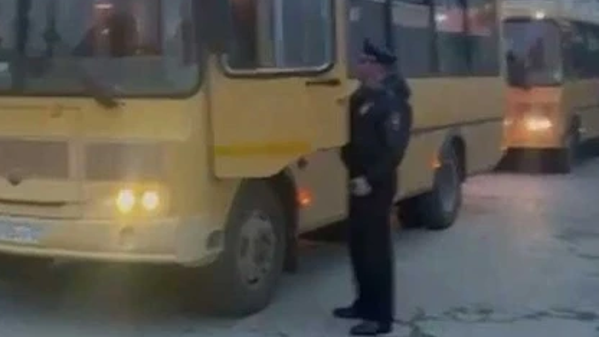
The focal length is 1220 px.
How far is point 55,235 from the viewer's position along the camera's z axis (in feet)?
25.4

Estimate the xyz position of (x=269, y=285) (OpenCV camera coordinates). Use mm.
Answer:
(-212, 839, 8776)

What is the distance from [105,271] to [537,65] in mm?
11199

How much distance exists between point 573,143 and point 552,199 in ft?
15.1

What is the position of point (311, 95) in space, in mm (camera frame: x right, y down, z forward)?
(82, -486, 8180)

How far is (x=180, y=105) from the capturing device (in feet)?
25.0

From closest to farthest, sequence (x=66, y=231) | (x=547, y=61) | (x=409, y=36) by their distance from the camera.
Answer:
1. (x=66, y=231)
2. (x=409, y=36)
3. (x=547, y=61)

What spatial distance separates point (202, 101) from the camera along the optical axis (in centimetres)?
770

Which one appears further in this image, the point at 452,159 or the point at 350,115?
the point at 452,159

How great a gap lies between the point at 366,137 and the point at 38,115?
213 centimetres

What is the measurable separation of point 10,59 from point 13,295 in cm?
200

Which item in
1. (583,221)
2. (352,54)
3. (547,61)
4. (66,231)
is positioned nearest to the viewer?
(66,231)

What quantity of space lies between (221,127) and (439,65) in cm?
522

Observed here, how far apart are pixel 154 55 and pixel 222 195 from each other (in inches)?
40.2

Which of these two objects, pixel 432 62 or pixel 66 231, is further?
pixel 432 62

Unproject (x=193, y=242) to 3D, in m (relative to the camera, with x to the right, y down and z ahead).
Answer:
(-0.67, 0.47, 7.68)

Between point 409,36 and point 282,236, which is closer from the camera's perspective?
point 282,236

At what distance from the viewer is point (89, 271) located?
10031 mm

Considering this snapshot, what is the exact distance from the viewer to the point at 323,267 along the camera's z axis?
10.7 m

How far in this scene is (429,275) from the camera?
10.4 m

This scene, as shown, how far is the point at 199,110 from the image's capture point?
7.69 meters

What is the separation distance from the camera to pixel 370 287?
8190 mm

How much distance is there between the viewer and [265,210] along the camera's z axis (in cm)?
866
